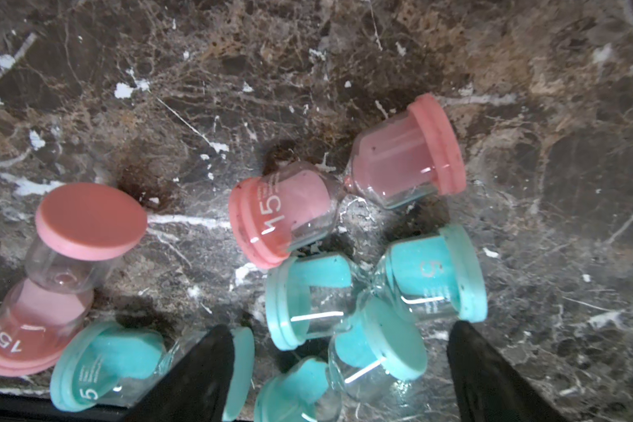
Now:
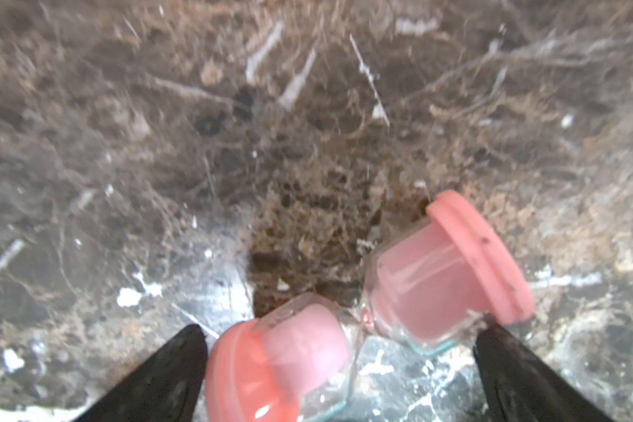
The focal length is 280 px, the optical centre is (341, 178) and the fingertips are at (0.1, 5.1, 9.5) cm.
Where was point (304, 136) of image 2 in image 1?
out of view
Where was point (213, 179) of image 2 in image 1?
out of view
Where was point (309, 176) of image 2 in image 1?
out of view
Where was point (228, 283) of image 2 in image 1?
[202, 82]
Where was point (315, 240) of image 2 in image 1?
[273, 47]
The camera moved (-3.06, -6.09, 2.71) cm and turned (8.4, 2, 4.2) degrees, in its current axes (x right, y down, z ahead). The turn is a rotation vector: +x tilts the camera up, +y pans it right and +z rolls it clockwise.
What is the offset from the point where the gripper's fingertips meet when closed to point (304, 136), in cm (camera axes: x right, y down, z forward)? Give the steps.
Same point in image 1: out of view, so can't triangulate
Depth ≈ 11.1 cm
Right of the camera = (x - centre x) × depth / focal length = (304 - 341) × 11.1 / 280 = -1.5 cm
Down from the camera = (y - centre y) × depth / focal length = (136 - 178) × 11.1 / 280 = -1.7 cm
From the fingertips = (right, down, depth) - fingertips = (-1.5, -1.7, 11.1) - (0.1, 5.1, 9.5) = (-1.6, -6.8, 1.6) cm
Between the fingers? no
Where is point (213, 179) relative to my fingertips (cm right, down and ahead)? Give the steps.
Same point in image 1: out of view, so can't triangulate
Depth ≈ 11.4 cm
Right of the camera = (x - centre x) × depth / focal length = (213 - 341) × 11.4 / 280 = -5.2 cm
Down from the camera = (y - centre y) × depth / focal length = (179 - 178) × 11.4 / 280 = 0.0 cm
From the fingertips = (right, down, depth) - fingertips = (-5.2, 0.0, 11.4) - (0.1, 5.1, 9.5) = (-5.3, -5.1, 1.9) cm
Between the fingers? no
